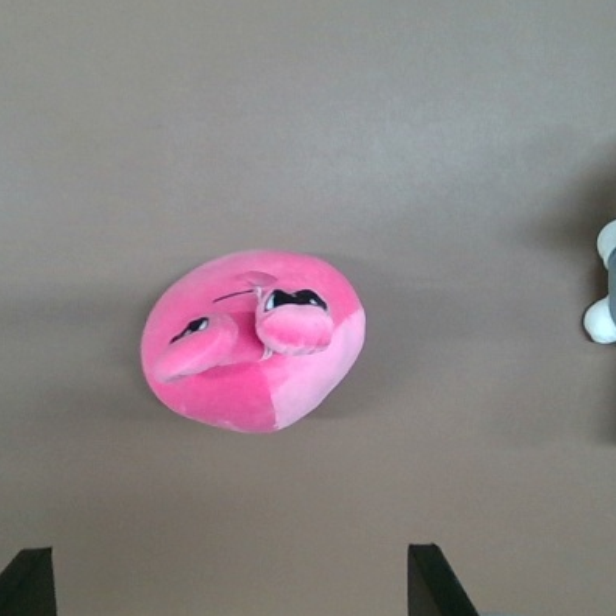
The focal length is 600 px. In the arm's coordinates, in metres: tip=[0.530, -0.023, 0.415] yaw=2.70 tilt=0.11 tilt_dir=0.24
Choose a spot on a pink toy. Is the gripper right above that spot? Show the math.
Pink toy: at (255, 335)
Where the gripper would land: (284, 353)
Offset right in the picture ≈ -0.018 m
Offset up in the picture ≈ 0.015 m
Picture right, in the arm's axes = (cos(yaw), sin(yaw)) = (cos(2.70), sin(2.70)) = (-0.904, 0.427)
Picture up, in the arm's axes = (-sin(yaw), cos(yaw)) = (-0.427, -0.904)
Move = offset right × picture right + offset up × picture up = -0.018 × (-0.904, 0.427) + 0.015 × (-0.427, -0.904) = (0.010, -0.021) m
Target = tip + move = (0.530, -0.023) + (0.010, -0.021) = (0.540, -0.044) m
Length of the move = √(0.010² + (-0.021)²) = 0.023 m
Lined up (within 0.02 m)? 0.023 ≥ 0.02, so no
